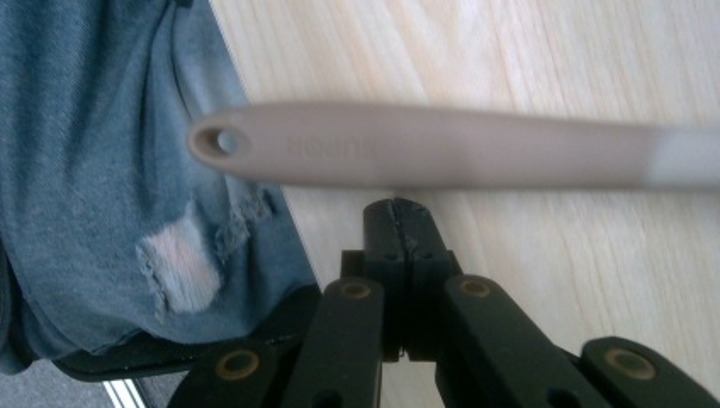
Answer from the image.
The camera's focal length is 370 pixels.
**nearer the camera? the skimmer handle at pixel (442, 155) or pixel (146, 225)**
The skimmer handle at pixel (442, 155)

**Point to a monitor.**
I can't tell, because I don't see any monitor.

